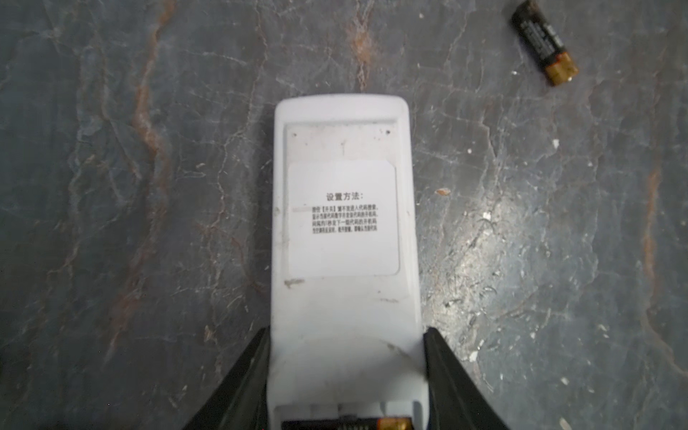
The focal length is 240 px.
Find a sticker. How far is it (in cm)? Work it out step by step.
Position in the image: (340, 194)
Opposite edges: (340, 161), (344, 275)
Span in pixels = √((344 − 340)² + (275 − 161)²) = 114 px
Real span ≈ 4.0 cm
Depth = focal length × real span / span in pixels = 240 × 4.0 / 114 = 8.4 cm
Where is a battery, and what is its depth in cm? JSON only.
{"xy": [529, 21], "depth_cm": 12.6}
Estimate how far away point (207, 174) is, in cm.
11.6
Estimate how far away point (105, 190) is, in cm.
11.3
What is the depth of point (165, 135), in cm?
11.6
